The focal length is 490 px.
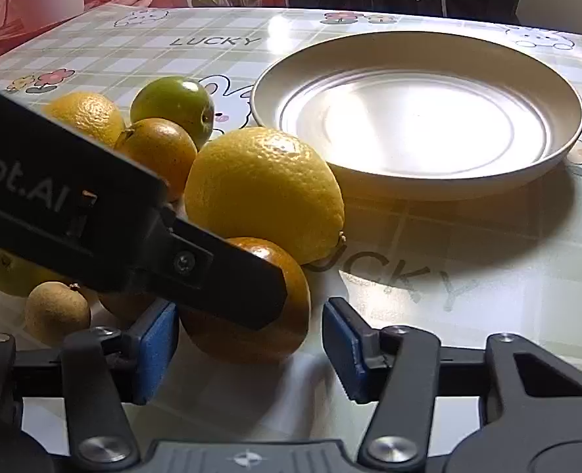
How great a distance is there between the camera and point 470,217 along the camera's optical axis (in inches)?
8.43

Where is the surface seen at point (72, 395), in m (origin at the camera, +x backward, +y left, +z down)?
(-0.068, 0.033, 0.026)

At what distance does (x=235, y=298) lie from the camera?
0.12 meters

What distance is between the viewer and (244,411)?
0.506 ft

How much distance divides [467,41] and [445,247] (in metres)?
0.19

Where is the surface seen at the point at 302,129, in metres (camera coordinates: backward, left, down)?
(-0.276, -0.007, -0.061)

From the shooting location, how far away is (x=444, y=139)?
0.856 ft

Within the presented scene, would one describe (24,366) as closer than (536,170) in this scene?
Yes

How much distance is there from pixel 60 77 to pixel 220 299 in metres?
0.39

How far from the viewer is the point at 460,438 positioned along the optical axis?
0.14 metres

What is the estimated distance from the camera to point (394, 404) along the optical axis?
0.234ft

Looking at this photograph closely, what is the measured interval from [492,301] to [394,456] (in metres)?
0.14

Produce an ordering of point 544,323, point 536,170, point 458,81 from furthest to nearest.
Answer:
1. point 458,81
2. point 536,170
3. point 544,323

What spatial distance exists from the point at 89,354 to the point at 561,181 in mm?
233

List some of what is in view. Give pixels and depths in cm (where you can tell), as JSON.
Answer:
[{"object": "small brown fruit", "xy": [56, 313], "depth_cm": 16.6}, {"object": "plate", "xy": [560, 141]}]

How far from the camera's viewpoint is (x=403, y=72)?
0.33m

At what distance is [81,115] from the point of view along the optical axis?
0.22 metres

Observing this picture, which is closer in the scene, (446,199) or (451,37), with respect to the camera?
(446,199)
